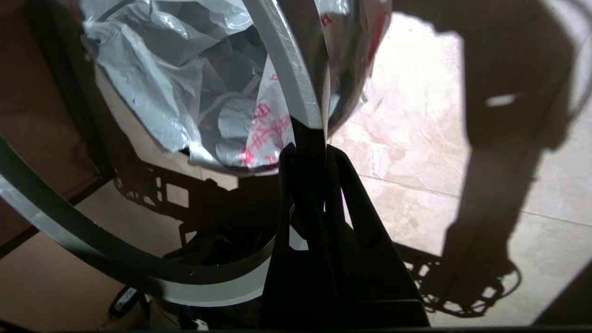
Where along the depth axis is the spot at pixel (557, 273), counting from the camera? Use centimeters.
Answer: approximately 56 centimeters
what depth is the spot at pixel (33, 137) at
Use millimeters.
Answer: approximately 625 millimeters
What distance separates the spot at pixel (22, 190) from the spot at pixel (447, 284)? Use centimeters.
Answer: approximately 74 centimeters
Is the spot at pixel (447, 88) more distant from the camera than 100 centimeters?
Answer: no
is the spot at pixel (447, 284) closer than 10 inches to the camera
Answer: no
